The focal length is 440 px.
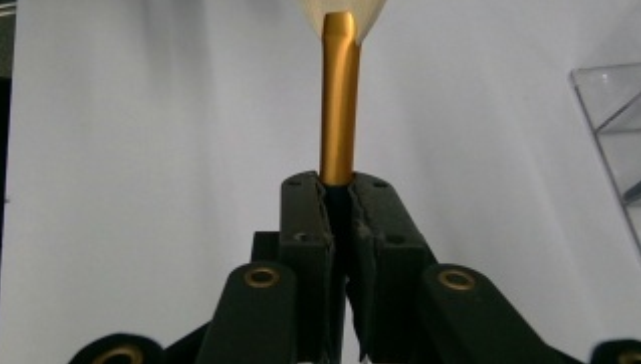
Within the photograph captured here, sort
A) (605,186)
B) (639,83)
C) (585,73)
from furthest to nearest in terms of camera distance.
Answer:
(585,73)
(605,186)
(639,83)

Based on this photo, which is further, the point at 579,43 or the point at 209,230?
the point at 579,43

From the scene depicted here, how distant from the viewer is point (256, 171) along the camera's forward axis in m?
0.24

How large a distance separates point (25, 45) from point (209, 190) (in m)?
0.17

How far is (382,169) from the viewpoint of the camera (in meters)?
0.24

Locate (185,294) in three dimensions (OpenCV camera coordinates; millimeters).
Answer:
(-67, 56, 213)

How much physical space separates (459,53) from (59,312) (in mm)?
264

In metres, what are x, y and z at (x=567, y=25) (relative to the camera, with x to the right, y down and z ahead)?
(0.151, -0.096, 0.276)

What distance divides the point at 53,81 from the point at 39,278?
0.12 metres

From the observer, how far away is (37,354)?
0.20 metres

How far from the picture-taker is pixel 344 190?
10.0 cm

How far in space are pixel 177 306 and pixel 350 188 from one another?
147mm

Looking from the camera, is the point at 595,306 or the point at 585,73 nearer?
the point at 595,306

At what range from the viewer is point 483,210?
230 millimetres

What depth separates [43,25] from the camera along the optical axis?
27.8 cm

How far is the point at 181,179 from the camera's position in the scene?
0.24 metres

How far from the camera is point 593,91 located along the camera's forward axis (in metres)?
0.25

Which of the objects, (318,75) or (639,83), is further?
(318,75)

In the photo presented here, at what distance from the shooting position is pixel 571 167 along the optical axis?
239 mm

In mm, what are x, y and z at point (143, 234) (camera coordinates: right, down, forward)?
(-93, 28, 225)

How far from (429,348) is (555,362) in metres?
0.02

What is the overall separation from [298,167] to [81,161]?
125mm

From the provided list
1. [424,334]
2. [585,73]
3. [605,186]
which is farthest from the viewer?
[585,73]
